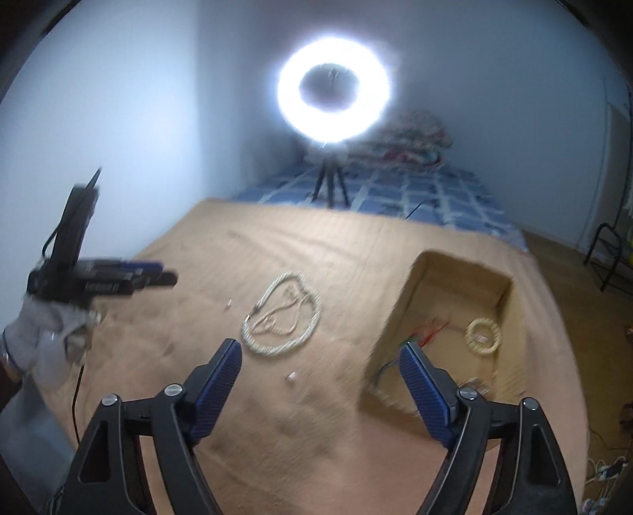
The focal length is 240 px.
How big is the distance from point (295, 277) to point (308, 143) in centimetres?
96.6

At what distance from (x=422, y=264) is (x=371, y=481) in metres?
0.31

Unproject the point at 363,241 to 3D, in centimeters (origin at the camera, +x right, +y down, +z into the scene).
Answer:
(9.4, -7.2, 50.1)

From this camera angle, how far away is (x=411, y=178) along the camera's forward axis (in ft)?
3.19

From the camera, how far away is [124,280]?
168 mm

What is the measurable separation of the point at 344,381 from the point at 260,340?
0.12m

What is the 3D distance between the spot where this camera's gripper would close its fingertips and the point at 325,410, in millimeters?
149

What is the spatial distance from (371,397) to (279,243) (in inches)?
15.01

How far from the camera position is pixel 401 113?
88.0 centimetres

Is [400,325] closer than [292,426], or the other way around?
[292,426]

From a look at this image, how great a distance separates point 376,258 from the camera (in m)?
0.45

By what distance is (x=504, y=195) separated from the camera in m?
1.26

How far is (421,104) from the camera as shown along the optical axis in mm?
1136

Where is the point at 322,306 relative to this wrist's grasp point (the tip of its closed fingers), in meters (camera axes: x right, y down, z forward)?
(0.005, 0.008, 0.230)

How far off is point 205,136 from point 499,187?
1728 mm

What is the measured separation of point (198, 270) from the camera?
0.44 metres

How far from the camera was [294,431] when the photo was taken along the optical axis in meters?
0.21

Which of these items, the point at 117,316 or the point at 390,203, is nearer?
the point at 117,316

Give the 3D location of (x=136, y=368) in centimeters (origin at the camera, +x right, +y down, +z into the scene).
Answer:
(-26.4, 13.5, 26.4)

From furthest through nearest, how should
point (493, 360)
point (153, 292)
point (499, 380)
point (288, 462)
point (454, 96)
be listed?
1. point (454, 96)
2. point (153, 292)
3. point (493, 360)
4. point (499, 380)
5. point (288, 462)

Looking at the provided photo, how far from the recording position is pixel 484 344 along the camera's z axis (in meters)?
0.27

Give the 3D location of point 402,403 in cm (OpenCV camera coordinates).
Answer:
(9.1, 13.8, 22.6)

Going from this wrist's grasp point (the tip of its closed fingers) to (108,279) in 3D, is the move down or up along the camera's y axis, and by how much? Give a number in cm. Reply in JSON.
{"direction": "up", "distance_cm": 3.4}

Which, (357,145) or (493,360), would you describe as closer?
(493,360)

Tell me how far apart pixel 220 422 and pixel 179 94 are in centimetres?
78.7

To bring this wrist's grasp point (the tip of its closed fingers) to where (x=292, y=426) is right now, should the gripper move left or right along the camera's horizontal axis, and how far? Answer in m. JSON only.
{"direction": "left", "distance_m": 0.027}

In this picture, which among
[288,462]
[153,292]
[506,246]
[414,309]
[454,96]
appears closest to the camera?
[288,462]
